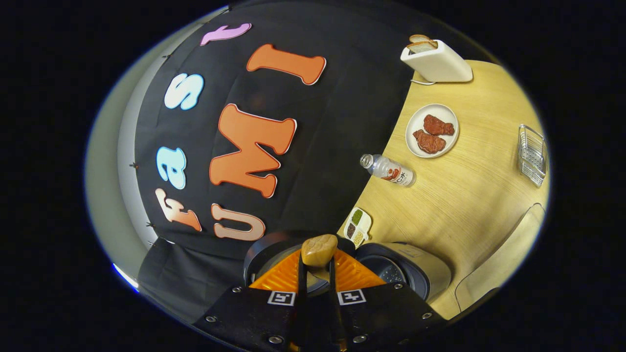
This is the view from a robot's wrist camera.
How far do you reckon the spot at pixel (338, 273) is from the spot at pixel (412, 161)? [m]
0.46 m.
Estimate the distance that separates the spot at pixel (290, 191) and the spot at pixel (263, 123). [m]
0.33 m.
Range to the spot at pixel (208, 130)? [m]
0.48 m.
